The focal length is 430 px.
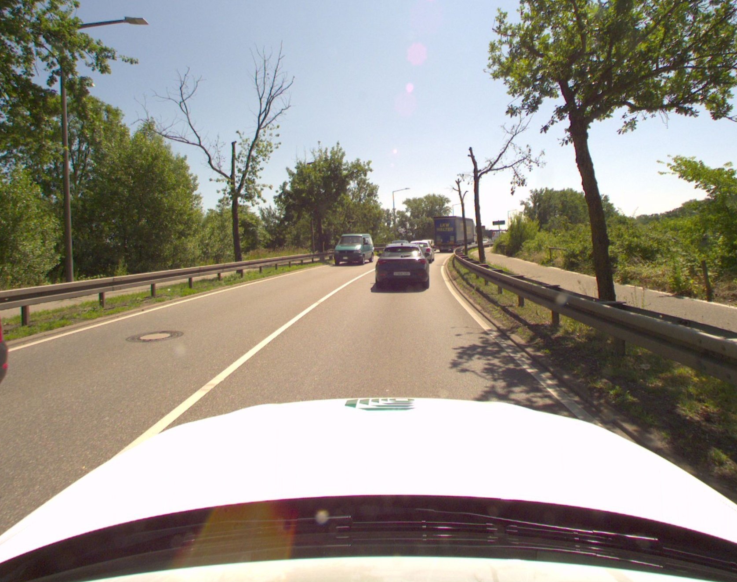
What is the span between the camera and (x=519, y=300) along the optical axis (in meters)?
9.08

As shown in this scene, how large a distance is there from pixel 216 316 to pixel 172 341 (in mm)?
2342

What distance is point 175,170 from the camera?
20.6 meters

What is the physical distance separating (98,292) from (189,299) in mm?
2634

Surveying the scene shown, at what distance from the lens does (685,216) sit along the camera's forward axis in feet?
38.1

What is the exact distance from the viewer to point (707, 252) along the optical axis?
38.7ft

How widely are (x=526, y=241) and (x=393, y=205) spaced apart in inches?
1459

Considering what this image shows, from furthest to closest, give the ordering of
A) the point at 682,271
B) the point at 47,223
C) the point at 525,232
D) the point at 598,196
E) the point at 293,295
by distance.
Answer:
the point at 525,232, the point at 47,223, the point at 293,295, the point at 682,271, the point at 598,196

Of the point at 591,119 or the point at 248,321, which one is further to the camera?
the point at 248,321

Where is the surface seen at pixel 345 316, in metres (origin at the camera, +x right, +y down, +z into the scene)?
(-0.49, 0.50, 8.76)

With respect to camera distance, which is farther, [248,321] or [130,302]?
[130,302]

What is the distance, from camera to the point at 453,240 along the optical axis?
46328 mm

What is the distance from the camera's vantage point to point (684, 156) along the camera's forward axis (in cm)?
1137

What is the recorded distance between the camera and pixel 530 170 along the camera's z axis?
56.0 feet

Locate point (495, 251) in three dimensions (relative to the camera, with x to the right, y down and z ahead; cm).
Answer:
(994, -313, 3323)

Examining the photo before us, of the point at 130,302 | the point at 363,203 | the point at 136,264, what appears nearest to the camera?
the point at 130,302

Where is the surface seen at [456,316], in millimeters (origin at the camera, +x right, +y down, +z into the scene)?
(1738, 481, 8594)

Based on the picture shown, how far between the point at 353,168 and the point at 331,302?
2122cm

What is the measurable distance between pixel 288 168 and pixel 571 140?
2518 cm

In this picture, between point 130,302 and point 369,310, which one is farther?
point 130,302

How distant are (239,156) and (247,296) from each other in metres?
8.69

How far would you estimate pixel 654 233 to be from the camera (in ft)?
43.7

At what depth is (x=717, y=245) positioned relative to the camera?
11.2 m
